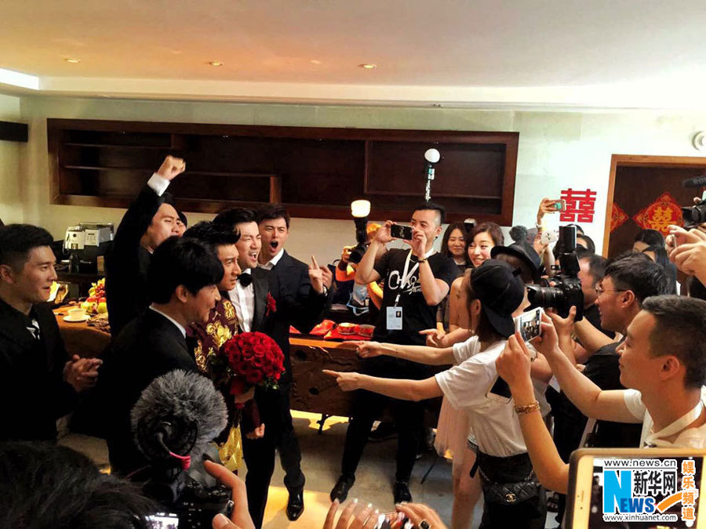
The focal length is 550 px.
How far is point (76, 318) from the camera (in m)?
3.586
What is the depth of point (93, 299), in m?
3.785
